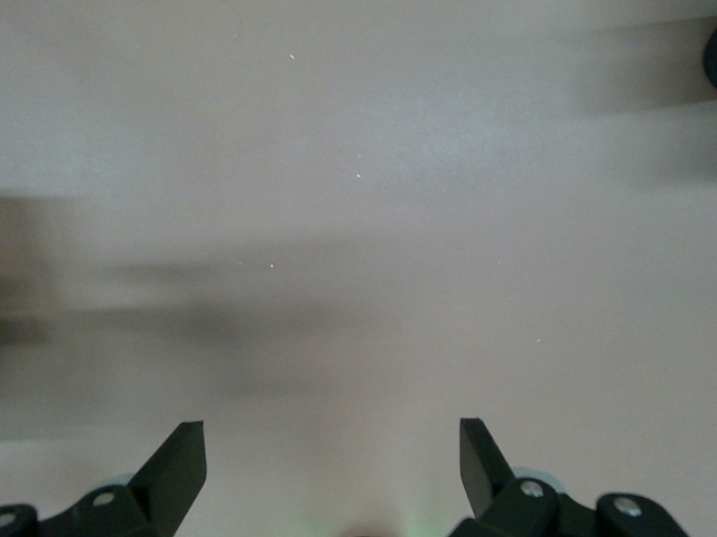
Between the point at (475,448) and the point at (266,45), the one lying at greater depth is the point at (266,45).
The point at (112,250) is at a depth of 61 centimetres.
The depth of the point at (433,340) is 62 centimetres.
The Euclidean distance from the point at (112,250) to the point at (100,35) measures 28 centimetres.
Taking depth into account, the point at (475,448) and the point at (668,393) are 65 centimetres apart.
The point at (66,19) is at a depth of 55 centimetres.
The camera depth at the point at (100,35) is 55 centimetres.
